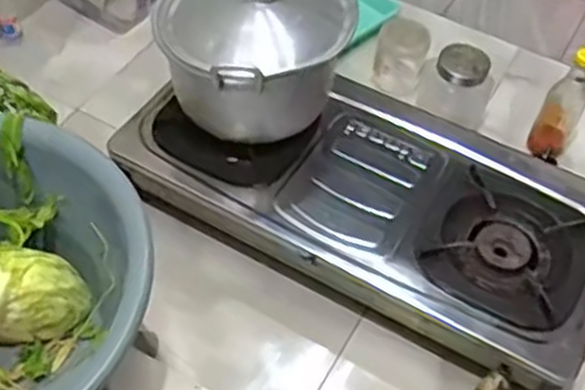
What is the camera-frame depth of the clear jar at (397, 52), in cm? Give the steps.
Opposite edges: (412, 19), (386, 93)
Actual span across the view ~ 13.8 cm
Span in pixels = sqrt((412 - 386)**2 + (93 - 19)**2) = 78 px
Focal length ~ 730 px
Depth = focal length * actual span / span in pixels = 730 * 13.8 / 78 = 129.2 cm
